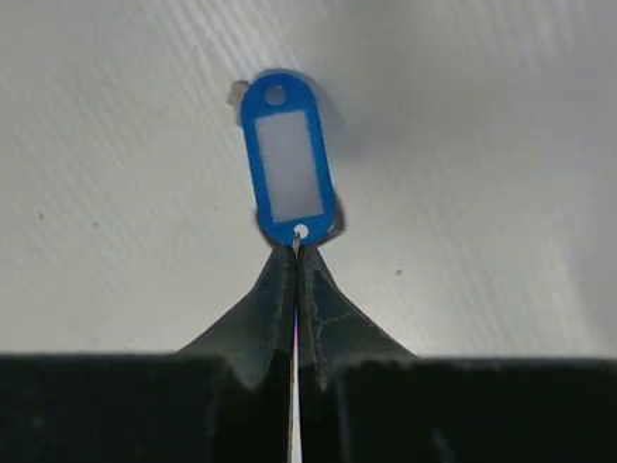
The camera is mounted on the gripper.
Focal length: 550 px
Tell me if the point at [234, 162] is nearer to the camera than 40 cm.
yes
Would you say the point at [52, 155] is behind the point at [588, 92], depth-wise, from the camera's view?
yes
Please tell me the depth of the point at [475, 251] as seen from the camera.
The camera is separated from the point at [475, 251] by 18.2 cm.
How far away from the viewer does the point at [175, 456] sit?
The camera is separated from the point at [175, 456] by 3.1 cm.
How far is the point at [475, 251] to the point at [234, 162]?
Measured point to point, the point at [475, 251] and the point at [234, 162] are 8.4 cm apart.
